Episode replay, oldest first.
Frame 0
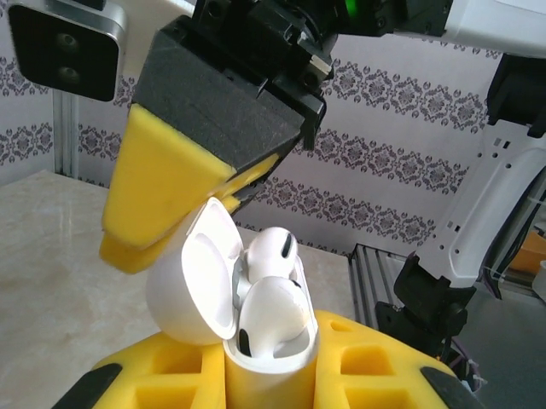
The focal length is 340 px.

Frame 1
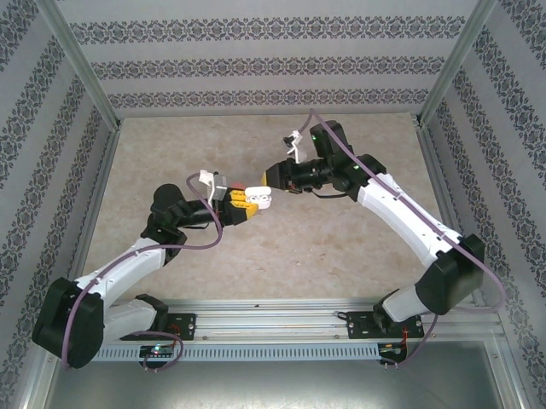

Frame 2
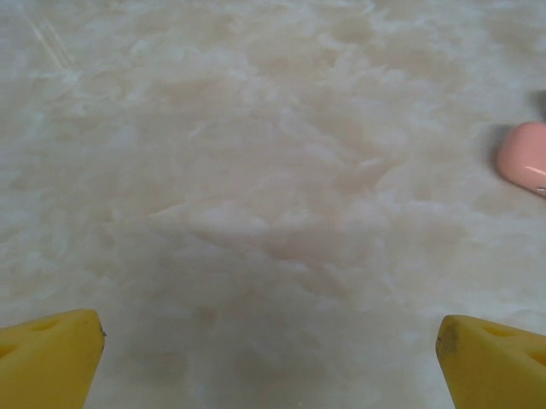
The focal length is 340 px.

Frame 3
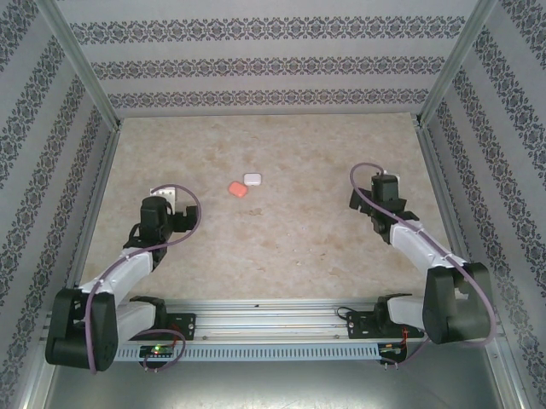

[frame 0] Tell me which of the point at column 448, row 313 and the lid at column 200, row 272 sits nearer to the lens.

The lid at column 200, row 272 is in front.

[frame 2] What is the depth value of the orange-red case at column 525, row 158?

197 mm from the camera.

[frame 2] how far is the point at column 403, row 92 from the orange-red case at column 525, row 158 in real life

approx 92 mm

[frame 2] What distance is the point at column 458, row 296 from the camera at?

It's roughly 176 mm from the lens.

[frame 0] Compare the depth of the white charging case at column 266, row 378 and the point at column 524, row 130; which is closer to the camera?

The white charging case at column 266, row 378 is closest.

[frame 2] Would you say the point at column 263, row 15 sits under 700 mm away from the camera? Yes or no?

Yes

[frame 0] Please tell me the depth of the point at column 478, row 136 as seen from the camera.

Its depth is about 657 mm.

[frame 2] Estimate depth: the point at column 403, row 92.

247 mm.

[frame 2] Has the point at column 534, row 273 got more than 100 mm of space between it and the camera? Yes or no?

Yes

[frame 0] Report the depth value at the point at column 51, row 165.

The camera is 788 mm from the point at column 51, row 165.

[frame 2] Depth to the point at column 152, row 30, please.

Around 285 mm.

